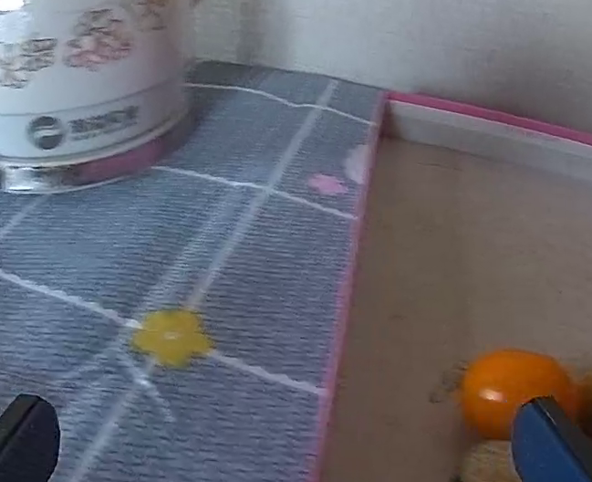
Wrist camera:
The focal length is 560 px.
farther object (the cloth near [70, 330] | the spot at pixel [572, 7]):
the spot at pixel [572, 7]
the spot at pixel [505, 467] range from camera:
14.2 cm
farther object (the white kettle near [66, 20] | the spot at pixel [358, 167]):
the spot at pixel [358, 167]
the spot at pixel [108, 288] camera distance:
21.2 cm
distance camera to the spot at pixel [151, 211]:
25.6 cm
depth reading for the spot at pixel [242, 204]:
26.6 cm
